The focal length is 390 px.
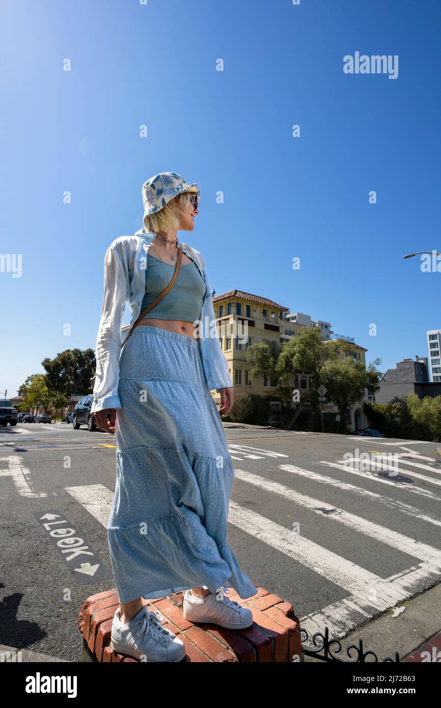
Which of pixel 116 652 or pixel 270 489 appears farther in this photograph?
pixel 270 489

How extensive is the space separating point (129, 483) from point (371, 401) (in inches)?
3233

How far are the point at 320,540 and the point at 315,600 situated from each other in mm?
1360

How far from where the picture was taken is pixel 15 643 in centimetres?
225

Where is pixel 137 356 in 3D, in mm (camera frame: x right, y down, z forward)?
(-419, 12, 1944)

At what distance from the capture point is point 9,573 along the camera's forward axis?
10.2ft

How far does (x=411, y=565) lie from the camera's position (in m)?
3.91

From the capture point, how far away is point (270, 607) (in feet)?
7.10

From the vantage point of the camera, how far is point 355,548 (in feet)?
13.9

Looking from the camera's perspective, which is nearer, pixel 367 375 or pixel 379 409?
pixel 367 375

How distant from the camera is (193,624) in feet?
6.59

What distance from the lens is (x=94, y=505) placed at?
4.97m

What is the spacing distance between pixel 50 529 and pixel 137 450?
2969 mm

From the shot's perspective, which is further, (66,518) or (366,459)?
(366,459)

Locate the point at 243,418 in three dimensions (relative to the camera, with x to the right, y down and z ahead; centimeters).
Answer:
(238, 676, 4050)

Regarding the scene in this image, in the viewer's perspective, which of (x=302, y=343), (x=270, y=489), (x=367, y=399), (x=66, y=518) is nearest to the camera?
(x=66, y=518)

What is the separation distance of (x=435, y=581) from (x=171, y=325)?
11.6 ft

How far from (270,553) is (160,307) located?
9.96 ft

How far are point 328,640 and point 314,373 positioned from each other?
3885cm

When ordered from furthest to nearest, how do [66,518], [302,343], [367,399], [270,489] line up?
[367,399], [302,343], [270,489], [66,518]

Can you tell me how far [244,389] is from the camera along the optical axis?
4322 centimetres

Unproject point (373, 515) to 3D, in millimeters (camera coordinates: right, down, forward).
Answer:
(2137, 2258, 5395)

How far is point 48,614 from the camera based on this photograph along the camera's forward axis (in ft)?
8.50
